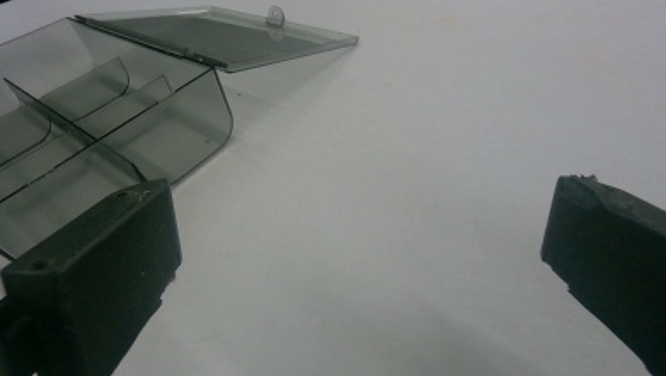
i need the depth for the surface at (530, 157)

~17.8cm

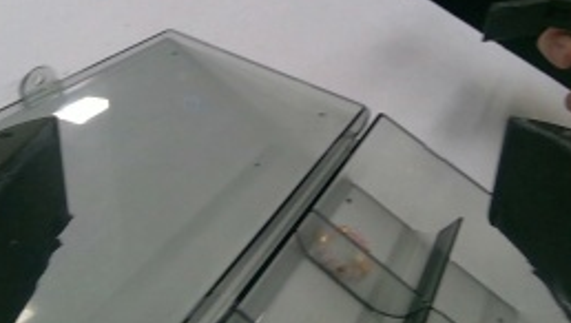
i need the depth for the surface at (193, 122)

~24.2cm

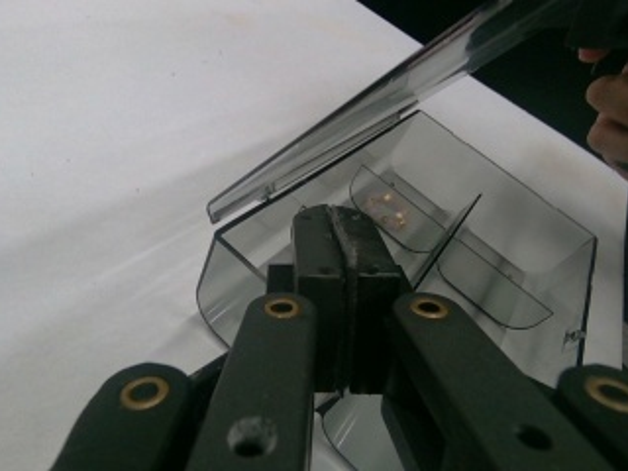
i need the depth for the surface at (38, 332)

~13.2cm

